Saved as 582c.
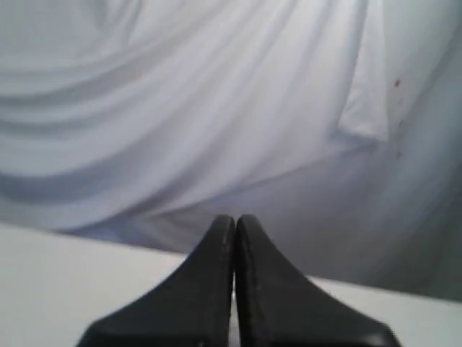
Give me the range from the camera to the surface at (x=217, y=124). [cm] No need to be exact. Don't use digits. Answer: one hundred twenty-nine centimetres
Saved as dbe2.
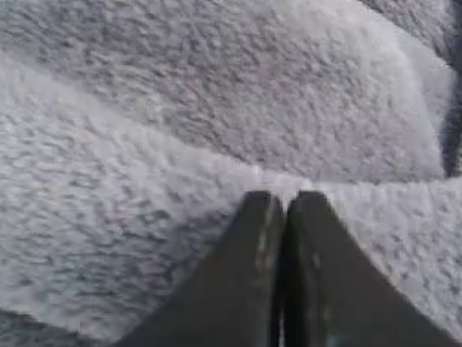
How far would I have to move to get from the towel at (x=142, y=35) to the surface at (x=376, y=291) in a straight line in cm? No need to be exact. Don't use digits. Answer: nine centimetres
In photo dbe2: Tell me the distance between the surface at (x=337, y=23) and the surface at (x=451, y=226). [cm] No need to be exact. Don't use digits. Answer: five centimetres
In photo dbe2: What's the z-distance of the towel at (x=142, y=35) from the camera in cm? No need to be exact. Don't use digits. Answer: fifteen centimetres
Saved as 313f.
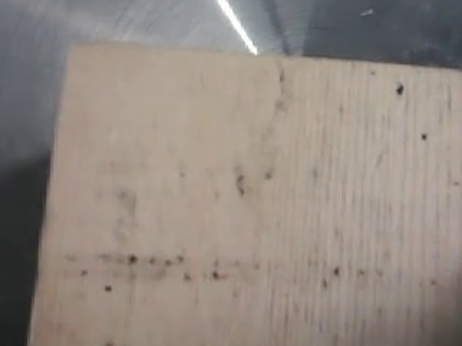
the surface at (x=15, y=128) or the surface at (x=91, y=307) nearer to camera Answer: the surface at (x=91, y=307)
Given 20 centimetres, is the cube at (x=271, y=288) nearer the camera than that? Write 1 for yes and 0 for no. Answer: 1
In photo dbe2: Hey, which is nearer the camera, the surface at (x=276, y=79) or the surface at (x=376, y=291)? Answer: the surface at (x=376, y=291)
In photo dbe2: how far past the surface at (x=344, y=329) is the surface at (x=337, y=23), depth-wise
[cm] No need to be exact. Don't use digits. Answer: seven centimetres
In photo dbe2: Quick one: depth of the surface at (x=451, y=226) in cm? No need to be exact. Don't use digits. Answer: fourteen centimetres
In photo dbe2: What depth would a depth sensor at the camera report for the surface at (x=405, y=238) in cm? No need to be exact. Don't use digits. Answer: fourteen centimetres
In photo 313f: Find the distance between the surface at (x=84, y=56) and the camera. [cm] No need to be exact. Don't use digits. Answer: twelve centimetres
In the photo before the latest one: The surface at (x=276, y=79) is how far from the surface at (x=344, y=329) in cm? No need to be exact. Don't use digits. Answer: eight centimetres
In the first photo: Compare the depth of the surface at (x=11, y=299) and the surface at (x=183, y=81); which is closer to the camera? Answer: the surface at (x=11, y=299)
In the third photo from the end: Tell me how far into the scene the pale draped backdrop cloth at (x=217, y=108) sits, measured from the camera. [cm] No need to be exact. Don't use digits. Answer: one hundred twenty-seven centimetres
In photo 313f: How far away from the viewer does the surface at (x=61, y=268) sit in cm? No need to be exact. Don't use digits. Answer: twelve centimetres
